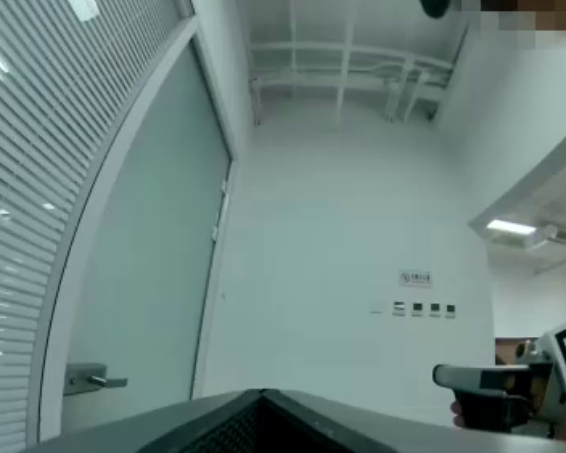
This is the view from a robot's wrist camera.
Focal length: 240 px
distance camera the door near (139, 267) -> 67.7 cm
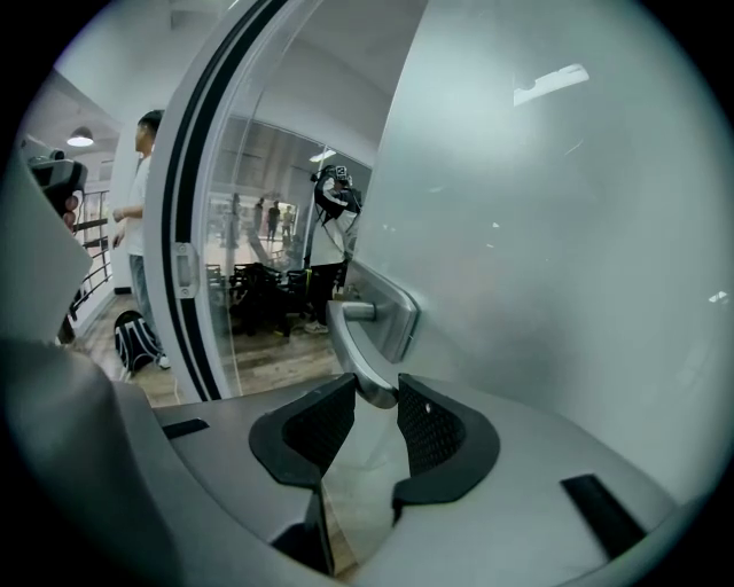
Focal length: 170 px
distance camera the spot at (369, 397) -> 9.9 cm
